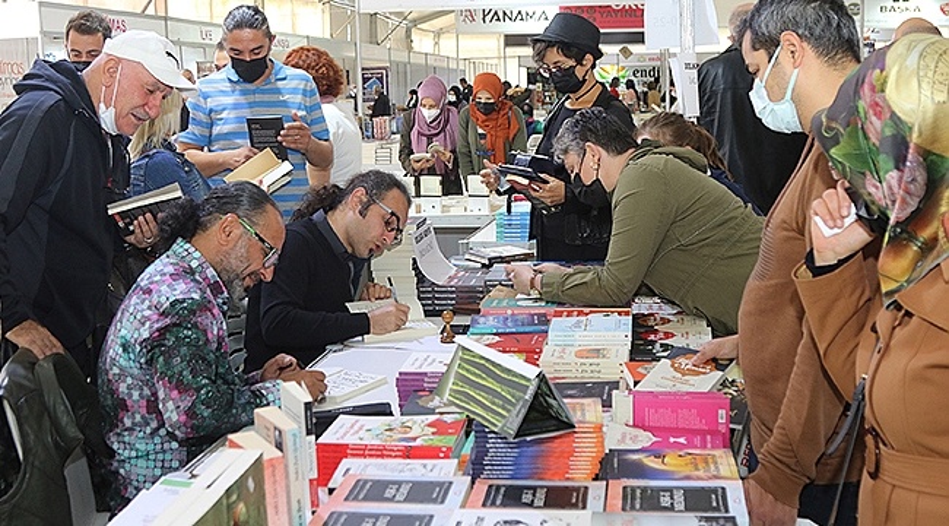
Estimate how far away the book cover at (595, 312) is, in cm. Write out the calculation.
Opposite edges: (551, 313), (631, 310)
True size ≈ 23.8 cm
Size in the image = √((631 - 551)² + (313 - 310)²) = 80 px
Focal length ≈ 1010 px
Distance = focal length · true size / size in the image = 1010 · 23.8 / 80 = 300.5 cm
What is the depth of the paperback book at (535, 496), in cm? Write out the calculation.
Opposite edges: (470, 493), (604, 497)
True size ≈ 21.3 cm
Size in the image = √((604 - 470)² + (497 - 493)²) = 134 px
Distance = focal length · true size / size in the image = 1010 · 21.3 / 134 = 160.5 cm
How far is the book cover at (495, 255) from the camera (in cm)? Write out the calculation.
Opposite edges: (464, 255), (534, 255)
True size ≈ 29.3 cm
Size in the image = 534 - 464 = 70 px
Distance = focal length · true size / size in the image = 1010 · 29.3 / 70 = 422.8 cm
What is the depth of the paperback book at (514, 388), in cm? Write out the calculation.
Opposite edges: (447, 368), (576, 426)
True size ≈ 25.1 cm
Size in the image = √((576 - 447)² + (426 - 368)²) = 141 px
Distance = focal length · true size / size in the image = 1010 · 25.1 / 141 = 179.8 cm
